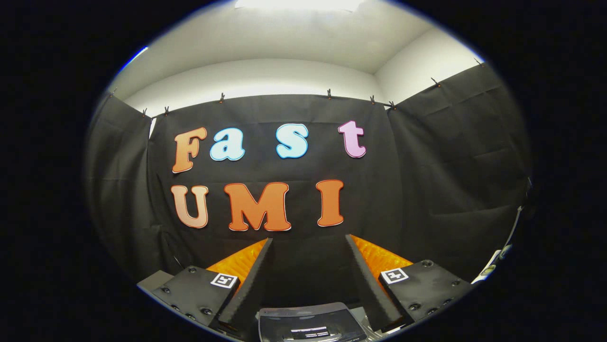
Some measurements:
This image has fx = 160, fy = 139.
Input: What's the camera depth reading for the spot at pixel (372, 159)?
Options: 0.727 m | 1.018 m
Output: 1.018 m
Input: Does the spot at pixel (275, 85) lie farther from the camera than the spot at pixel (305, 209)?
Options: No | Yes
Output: Yes
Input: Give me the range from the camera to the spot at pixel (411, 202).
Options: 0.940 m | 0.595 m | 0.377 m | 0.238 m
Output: 0.940 m
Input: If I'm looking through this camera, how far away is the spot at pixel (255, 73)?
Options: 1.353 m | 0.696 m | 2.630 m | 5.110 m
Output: 1.353 m
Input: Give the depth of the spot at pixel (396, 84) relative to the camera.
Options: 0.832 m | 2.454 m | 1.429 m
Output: 1.429 m
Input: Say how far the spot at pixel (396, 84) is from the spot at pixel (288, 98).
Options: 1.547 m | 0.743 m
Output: 1.547 m
